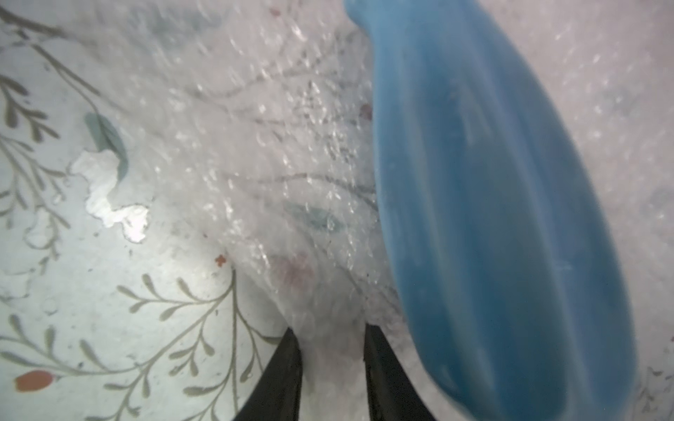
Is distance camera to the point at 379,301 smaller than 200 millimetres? yes
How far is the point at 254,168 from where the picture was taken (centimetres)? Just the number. 8.7
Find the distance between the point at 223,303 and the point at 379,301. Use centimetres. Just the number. 6.4
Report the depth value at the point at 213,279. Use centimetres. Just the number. 8.8
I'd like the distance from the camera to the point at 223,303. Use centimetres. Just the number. 9.0
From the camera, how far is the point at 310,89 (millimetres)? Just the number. 88
